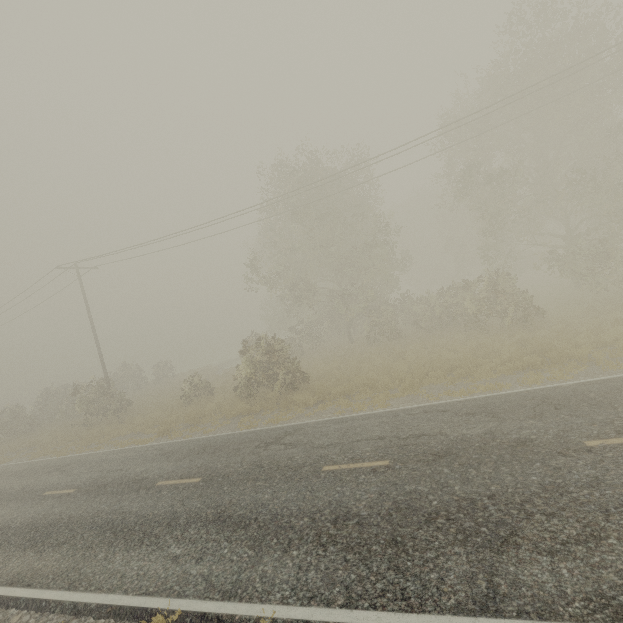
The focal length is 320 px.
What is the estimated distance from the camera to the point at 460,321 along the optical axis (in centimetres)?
2277

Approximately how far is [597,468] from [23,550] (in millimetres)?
13898

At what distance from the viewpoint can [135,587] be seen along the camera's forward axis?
6260mm

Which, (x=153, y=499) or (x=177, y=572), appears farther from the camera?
(x=153, y=499)

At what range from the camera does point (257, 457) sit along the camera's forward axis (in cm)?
1026

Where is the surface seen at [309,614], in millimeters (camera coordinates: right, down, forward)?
(-26, 4519, 4738)

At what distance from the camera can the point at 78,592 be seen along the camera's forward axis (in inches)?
259

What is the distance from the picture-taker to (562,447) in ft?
21.7

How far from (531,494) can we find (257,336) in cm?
2304

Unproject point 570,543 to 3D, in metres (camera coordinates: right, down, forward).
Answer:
(3.77, 3.38, 4.61)

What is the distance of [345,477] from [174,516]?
454 cm

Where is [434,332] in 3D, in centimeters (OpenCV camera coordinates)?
(888, 154, 2299)

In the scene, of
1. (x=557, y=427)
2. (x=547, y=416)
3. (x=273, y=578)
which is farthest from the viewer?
(x=547, y=416)

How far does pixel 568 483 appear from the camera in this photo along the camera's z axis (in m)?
5.65

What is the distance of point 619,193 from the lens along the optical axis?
674 inches

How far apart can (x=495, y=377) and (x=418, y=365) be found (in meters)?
3.36

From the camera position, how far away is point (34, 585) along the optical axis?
7.21 meters

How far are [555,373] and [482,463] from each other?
628 cm

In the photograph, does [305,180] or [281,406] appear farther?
[305,180]

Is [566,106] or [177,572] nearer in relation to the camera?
[177,572]

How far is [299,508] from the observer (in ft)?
23.3

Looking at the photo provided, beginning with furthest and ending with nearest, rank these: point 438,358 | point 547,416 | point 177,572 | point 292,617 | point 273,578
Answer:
point 438,358 > point 547,416 > point 177,572 > point 273,578 > point 292,617
